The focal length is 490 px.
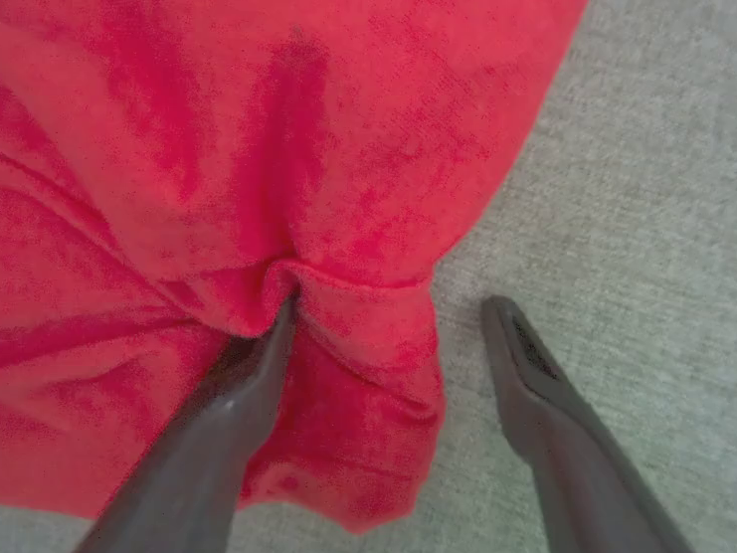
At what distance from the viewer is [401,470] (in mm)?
99

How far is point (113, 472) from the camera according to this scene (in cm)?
10.3

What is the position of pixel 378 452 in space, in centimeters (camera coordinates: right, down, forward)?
(0.2, 3.4, 9.8)

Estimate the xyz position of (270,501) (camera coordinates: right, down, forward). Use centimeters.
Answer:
(-2.1, 4.8, 10.6)

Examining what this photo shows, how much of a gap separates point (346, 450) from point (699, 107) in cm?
9.4

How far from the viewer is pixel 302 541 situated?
0.350 ft

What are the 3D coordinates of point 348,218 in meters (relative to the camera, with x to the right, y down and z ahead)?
(-0.003, -0.010, 0.083)

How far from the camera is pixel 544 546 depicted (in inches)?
3.91

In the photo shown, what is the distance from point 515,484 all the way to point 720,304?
0.052 meters

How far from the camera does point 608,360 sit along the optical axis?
0.310 ft

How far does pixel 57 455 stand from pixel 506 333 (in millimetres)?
95

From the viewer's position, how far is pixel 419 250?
8.5 cm

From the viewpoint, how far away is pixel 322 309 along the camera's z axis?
0.086 meters

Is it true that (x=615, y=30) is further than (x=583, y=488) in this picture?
Yes

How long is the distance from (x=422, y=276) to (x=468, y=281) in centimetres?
1.5

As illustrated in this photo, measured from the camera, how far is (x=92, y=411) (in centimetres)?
9.9

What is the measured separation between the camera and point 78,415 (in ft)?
0.325

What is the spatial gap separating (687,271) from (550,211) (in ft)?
0.090

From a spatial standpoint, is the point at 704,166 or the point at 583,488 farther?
the point at 704,166

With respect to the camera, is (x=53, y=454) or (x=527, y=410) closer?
(x=527, y=410)

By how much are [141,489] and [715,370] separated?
9.9cm
